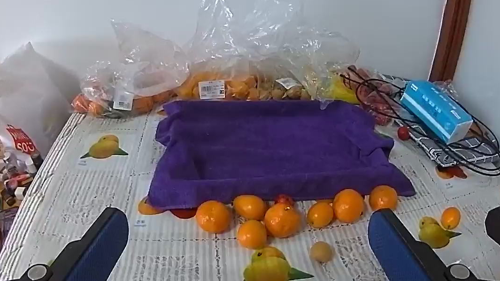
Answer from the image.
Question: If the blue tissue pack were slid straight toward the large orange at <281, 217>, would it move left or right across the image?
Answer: Left

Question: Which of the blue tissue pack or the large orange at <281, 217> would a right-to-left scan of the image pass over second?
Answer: The large orange

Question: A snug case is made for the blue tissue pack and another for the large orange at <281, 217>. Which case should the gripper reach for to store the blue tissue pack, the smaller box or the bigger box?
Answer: The bigger box

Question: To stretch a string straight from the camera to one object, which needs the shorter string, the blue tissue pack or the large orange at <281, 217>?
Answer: The large orange

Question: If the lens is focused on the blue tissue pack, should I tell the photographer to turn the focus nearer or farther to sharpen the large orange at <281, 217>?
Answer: Nearer

